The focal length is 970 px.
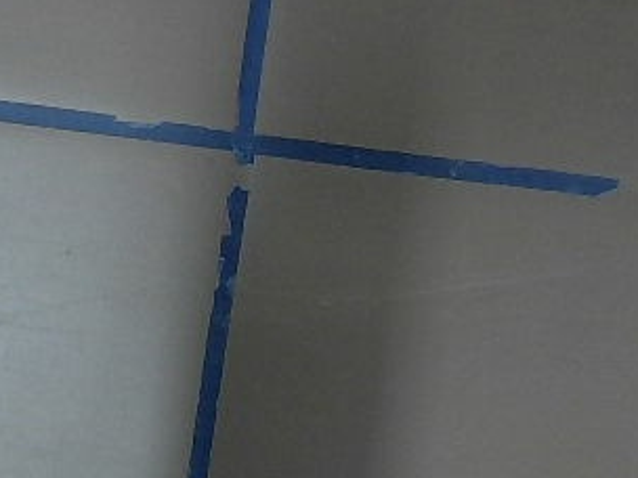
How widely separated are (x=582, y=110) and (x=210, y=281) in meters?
0.199

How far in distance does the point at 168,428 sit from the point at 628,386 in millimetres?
234

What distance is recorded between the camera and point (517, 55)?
484 millimetres

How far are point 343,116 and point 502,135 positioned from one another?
7.9cm

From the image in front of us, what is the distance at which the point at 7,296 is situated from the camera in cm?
46.5

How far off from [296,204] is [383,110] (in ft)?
0.202

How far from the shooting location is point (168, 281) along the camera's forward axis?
47.6 centimetres

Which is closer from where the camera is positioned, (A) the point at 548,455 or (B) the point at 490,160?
(B) the point at 490,160

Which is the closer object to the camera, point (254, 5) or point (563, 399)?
point (254, 5)

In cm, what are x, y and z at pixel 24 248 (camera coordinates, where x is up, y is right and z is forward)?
(-0.5, -14.4, 46.2)

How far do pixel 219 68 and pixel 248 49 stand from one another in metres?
0.017

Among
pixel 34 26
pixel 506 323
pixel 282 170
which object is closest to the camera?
pixel 34 26

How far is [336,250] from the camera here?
487 mm

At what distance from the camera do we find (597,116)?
0.495 m

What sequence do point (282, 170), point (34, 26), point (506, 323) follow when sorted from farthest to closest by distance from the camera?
1. point (506, 323)
2. point (282, 170)
3. point (34, 26)

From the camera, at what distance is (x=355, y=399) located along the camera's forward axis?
0.502 m

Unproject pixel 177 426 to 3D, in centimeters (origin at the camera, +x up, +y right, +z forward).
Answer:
(-9.5, -7.1, 49.0)

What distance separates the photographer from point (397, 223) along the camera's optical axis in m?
0.489

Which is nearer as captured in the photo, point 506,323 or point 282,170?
point 282,170

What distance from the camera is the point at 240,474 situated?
499 mm

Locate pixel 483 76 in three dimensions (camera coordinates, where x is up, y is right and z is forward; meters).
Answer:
(0.079, 0.079, 0.483)

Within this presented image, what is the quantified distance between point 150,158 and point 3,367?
0.128 m

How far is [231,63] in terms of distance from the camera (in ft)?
1.520
